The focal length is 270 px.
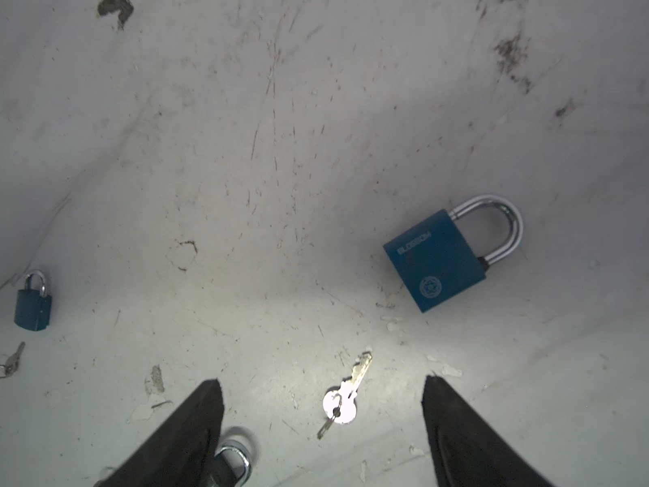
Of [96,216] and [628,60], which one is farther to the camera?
[96,216]

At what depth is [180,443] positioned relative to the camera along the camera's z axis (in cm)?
7.0

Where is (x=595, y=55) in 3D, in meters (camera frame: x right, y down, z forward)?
(0.126, -0.082, 0.127)

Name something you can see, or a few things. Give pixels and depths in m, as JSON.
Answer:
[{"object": "silver key", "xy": [345, 396], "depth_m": 0.161}]

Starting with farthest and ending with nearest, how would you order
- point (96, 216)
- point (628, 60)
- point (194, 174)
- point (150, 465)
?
point (96, 216), point (194, 174), point (628, 60), point (150, 465)

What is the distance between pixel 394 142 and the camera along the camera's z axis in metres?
0.15

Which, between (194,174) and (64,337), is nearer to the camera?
(194,174)

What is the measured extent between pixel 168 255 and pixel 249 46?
0.14 meters

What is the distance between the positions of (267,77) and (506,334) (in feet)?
0.62

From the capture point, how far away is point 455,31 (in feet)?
0.46

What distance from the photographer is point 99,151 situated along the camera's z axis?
0.19m

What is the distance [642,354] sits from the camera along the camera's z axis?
12.9 centimetres

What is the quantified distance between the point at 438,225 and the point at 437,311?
0.04 meters

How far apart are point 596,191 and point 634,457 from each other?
0.12m

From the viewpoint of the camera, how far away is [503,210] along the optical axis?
134 millimetres

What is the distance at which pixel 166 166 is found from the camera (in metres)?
0.18

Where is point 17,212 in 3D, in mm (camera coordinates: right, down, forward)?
(-249, -24, 216)

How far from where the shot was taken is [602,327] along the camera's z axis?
132 millimetres
